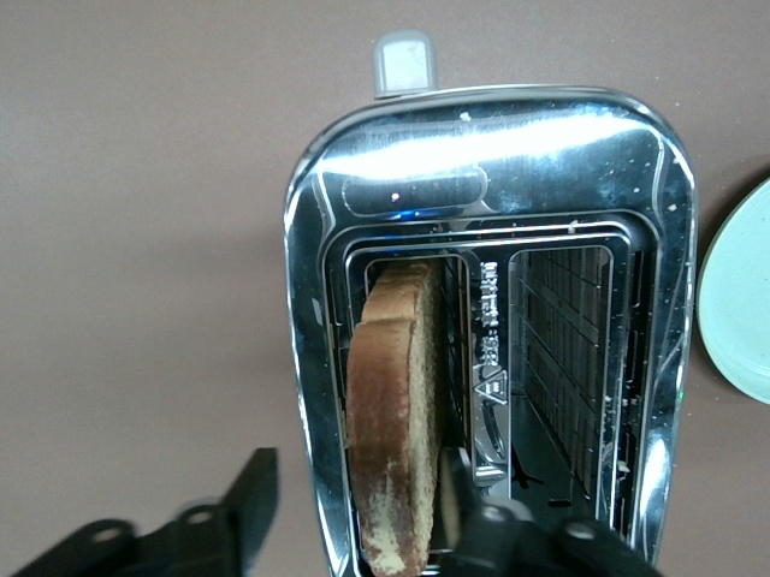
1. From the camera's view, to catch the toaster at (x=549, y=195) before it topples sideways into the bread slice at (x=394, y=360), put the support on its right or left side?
left
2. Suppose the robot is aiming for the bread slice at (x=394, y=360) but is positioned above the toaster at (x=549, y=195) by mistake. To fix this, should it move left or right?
left
